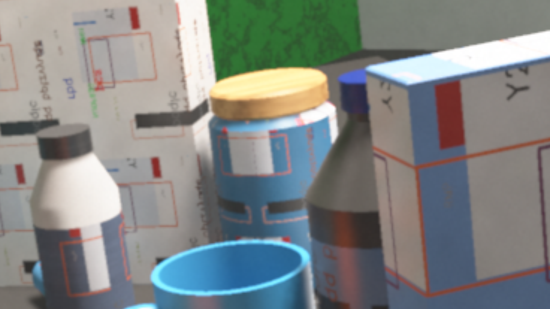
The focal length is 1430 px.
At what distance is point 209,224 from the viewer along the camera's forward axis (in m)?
0.865

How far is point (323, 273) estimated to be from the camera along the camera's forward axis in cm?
61.4

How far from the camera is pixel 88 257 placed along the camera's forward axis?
0.769 metres

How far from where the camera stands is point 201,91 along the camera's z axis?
860 mm

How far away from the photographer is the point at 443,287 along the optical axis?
53.3 cm

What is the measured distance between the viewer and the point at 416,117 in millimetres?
515

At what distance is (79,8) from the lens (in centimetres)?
84.1
